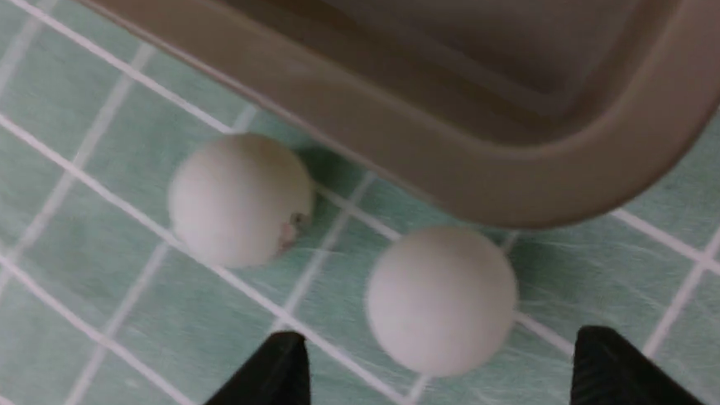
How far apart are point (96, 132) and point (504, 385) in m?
0.131

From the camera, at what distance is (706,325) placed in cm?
17.3

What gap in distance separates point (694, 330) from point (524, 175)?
0.288ft

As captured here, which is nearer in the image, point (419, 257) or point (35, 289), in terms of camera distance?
point (419, 257)

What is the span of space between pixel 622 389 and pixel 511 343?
3.62 inches

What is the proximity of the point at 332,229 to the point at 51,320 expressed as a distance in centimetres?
8.5

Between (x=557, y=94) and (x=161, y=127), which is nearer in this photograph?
(x=557, y=94)

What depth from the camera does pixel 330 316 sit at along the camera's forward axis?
0.196m

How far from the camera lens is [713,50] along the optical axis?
11.2 cm

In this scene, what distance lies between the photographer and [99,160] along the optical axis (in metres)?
0.216

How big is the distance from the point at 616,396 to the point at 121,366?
0.502ft

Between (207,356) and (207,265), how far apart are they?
0.024 meters

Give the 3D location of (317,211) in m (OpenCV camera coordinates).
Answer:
(-0.011, 0.002, 0.198)

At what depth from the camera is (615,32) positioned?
182 millimetres

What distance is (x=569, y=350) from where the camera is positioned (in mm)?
181

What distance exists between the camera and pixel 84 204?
0.216 metres

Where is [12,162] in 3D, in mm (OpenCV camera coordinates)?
(-99, -11, 223)

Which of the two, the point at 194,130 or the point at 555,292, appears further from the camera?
the point at 194,130

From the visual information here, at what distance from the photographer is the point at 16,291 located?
0.220 meters

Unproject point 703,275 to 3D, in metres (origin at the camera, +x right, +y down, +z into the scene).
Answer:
(0.081, 0.017, 0.174)

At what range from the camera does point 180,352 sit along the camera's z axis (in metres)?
0.206
